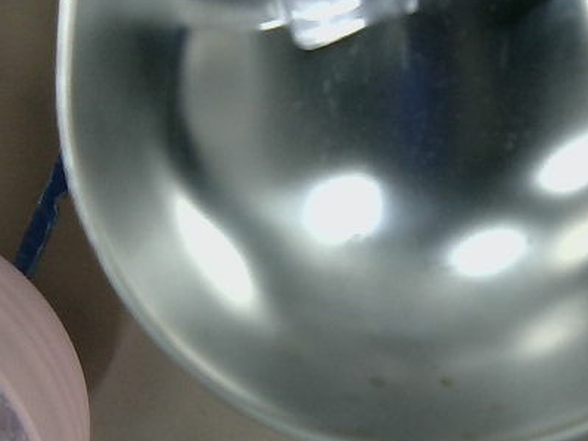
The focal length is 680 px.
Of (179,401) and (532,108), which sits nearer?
(532,108)

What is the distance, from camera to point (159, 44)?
0.109 metres

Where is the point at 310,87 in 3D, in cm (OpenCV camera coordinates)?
(0.3, -2.3, 11.7)

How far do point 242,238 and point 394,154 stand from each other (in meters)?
0.030

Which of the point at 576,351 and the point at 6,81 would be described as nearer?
the point at 576,351

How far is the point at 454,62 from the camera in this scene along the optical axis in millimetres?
116

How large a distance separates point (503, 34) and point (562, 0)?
0.036 feet

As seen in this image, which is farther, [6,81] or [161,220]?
[6,81]

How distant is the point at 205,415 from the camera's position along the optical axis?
1.095ft

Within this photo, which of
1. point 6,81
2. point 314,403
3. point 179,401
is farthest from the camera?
point 179,401

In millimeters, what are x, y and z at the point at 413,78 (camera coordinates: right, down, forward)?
(20, -24, 116)

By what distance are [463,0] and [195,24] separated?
4.4 cm

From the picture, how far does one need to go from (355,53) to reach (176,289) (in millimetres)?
49

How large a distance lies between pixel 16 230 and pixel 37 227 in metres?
0.010

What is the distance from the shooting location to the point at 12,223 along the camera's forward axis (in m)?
0.319

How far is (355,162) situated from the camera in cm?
11.7

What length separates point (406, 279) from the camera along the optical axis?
0.112 m

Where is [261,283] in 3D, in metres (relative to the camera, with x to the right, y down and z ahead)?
(-0.005, 0.010, 0.110)

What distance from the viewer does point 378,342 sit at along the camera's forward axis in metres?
0.106

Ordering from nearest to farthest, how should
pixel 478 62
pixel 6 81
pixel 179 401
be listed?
pixel 478 62
pixel 6 81
pixel 179 401

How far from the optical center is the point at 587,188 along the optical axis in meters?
0.113

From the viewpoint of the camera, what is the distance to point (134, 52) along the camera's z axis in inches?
4.18

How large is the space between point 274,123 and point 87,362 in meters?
0.253
